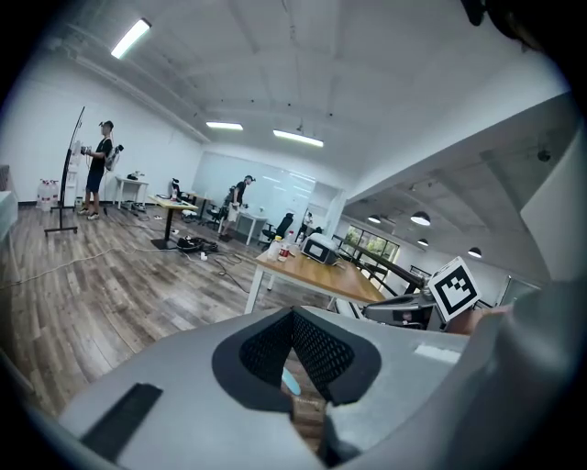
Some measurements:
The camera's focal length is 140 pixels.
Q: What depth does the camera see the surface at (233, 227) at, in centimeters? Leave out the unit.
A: 443.0
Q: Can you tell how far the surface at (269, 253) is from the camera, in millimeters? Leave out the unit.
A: 933
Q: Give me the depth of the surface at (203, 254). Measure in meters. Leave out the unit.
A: 2.028
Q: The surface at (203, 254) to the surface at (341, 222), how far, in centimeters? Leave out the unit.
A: 605.2
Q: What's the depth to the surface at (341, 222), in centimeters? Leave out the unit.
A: 657.6
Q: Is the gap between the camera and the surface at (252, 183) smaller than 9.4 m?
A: Yes
